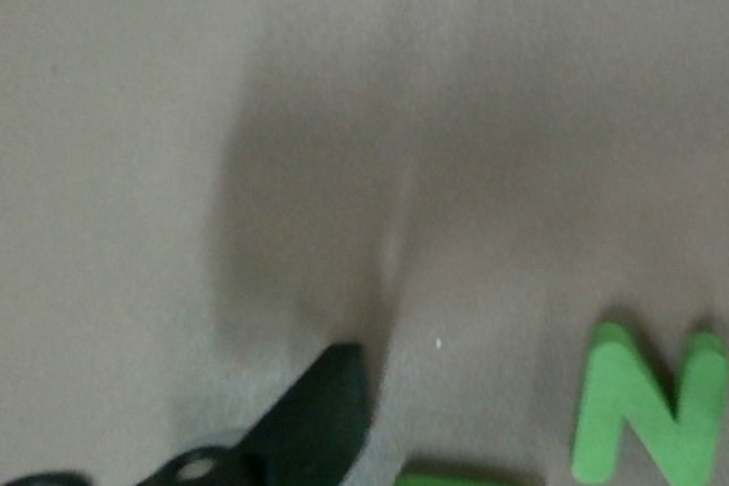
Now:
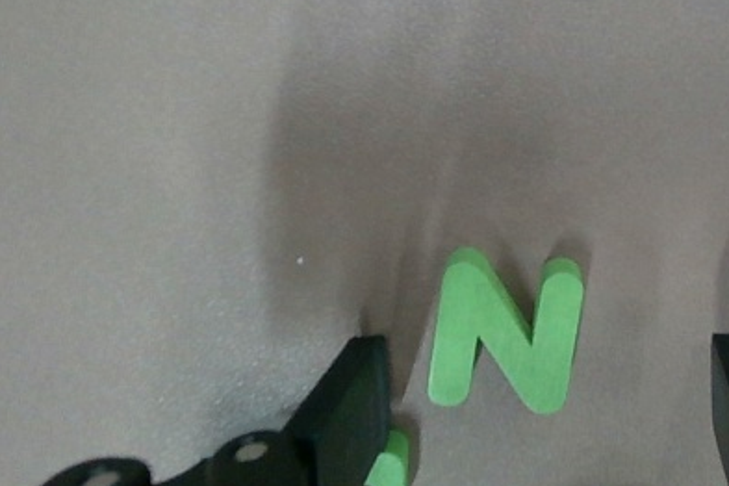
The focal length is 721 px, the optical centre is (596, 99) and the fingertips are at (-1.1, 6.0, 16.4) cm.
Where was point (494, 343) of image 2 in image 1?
[640, 422]
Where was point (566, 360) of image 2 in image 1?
[714, 441]
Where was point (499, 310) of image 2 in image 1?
[648, 392]
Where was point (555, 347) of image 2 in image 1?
[700, 426]
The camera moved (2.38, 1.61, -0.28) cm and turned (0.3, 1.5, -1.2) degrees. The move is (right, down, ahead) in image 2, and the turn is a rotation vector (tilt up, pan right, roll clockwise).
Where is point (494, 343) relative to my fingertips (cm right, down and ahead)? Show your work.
In image 1: (640, 422)
Lens distortion: small
With the camera's turn undone = (640, 422) rotated by (-0.3, -1.5, 1.2) degrees = (614, 427)
Disparity in x = 614 - 494 = 120 px
Pixels from centre = 614 - 596 = 18 px
Depth = (focal length · move right - pixels from centre · move ahead) / disparity = (721 · 2.38 - 18 · (-0.28)) / 120 = (1715.98 - (-5.04)) / 120 = 1721.02 / 120 = 14.3 cm
Right of the camera = (x - centre x) · depth / focal length = (494 - 596) · 14.3 / 721 = -2.0 cm
Down from the camera = (y - centre y) · depth / focal length = (343 - 99) · 14.3 / 721 = 4.8 cm
Offset = (right, down, depth) - fingertips = (-2.0, 4.8, 14.3) - (-1.1, 6.0, 16.4) = (-0.9, -1.2, -2.1) cm
Between the fingers? maybe
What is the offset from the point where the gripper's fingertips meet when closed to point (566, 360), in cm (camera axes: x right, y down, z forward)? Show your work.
In image 1: (714, 441)
Lens distortion: small
With the camera's turn undone = (714, 441) rotated by (-0.3, -1.5, 1.2) degrees = (688, 447)
Disparity in x = 688 - 566 = 122 px
Pixels from centre = 688 - 596 = 92 px
Depth = (focal length · move right - pixels from centre · move ahead) / disparity = (721 · 2.38 - 92 · (-0.28)) / 122 = (1715.98 - (-25.76)) / 122 = 1741.74 / 122 = 14.3 cm
Right of the camera = (x - centre x) · depth / focal length = (566 - 596) · 14.3 / 721 = -0.6 cm
Down from the camera = (y - centre y) · depth / focal length = (360 - 99) · 14.3 / 721 = 5.2 cm
Offset = (right, down, depth) - fingertips = (-0.6, 5.2, 14.3) - (-1.1, 6.0, 16.4) = (0.5, -0.8, -2.1) cm
Between the fingers? yes
